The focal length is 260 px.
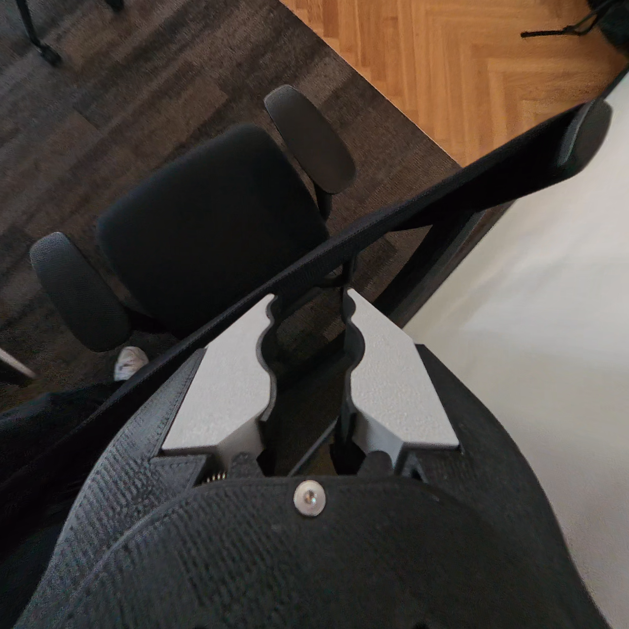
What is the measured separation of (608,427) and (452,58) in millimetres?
1624

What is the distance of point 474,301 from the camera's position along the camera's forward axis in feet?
2.477

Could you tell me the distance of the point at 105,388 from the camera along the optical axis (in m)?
0.410

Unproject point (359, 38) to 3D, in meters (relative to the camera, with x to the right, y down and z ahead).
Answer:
(0.204, -1.251, 1.195)

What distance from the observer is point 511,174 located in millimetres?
176

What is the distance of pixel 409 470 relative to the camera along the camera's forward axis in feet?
0.203

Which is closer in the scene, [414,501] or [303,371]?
[414,501]

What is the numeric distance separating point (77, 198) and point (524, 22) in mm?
2164

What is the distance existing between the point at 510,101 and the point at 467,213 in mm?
1529

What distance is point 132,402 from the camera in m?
0.179

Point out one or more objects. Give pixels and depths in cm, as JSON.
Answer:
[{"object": "seat", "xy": [204, 204], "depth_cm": 61.4}, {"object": "wooden floor", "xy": [476, 68], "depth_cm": 121.1}, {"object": "white shoe", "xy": [129, 360], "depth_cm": 99.7}]

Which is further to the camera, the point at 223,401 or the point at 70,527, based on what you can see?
the point at 223,401

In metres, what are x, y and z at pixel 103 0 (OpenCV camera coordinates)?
(-0.933, -1.383, 1.164)

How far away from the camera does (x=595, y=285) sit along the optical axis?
0.435 m

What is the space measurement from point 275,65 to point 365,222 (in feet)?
4.829

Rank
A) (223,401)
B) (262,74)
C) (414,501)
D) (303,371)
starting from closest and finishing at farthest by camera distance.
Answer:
(414,501) → (223,401) → (303,371) → (262,74)

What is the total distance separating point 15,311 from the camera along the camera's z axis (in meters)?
1.061

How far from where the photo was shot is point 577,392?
0.327 m
